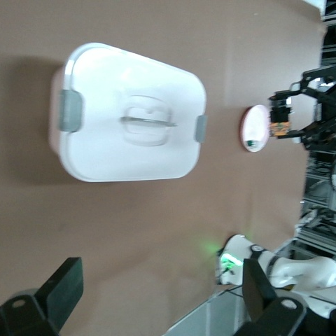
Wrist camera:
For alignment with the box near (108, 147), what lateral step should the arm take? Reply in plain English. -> 4.7 inches left to line up with the box near (108, 147).
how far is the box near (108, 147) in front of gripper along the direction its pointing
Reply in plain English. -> 13.2 inches from the fingertips.
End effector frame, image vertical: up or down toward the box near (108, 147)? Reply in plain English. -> Direction: up.
